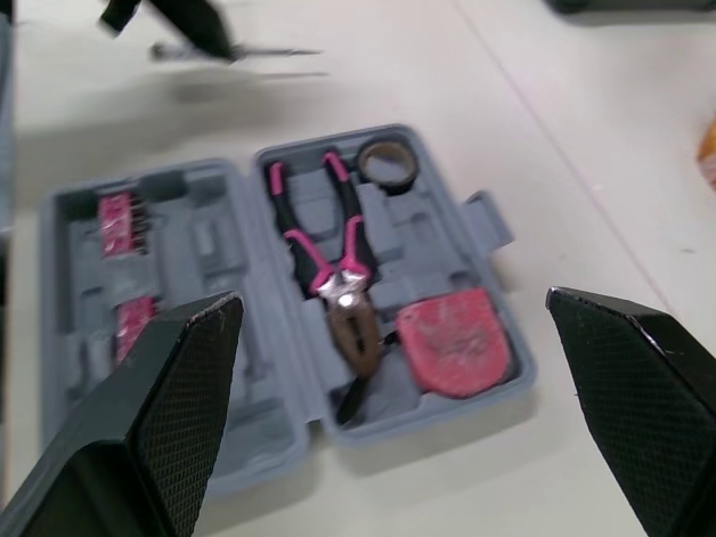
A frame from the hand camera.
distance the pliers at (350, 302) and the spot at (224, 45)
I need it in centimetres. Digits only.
21.1
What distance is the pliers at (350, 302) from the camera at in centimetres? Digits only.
25.6
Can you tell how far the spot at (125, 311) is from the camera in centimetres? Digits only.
24.1
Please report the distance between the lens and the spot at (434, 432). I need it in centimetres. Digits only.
23.6
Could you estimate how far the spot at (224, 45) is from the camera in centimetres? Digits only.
31.7
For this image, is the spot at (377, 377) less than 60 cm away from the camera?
yes
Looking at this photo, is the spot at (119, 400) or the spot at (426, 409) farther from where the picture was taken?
spot at (426, 409)
